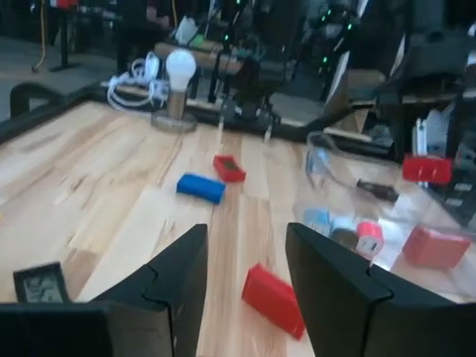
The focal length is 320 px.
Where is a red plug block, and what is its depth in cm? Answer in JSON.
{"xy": [232, 174], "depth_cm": 50.4}
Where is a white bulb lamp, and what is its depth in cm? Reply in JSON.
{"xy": [173, 120], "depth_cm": 67.0}
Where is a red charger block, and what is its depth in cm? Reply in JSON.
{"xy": [434, 249], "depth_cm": 36.5}
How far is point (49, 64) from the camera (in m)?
4.56
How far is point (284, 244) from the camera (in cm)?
38.6
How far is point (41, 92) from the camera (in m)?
0.62
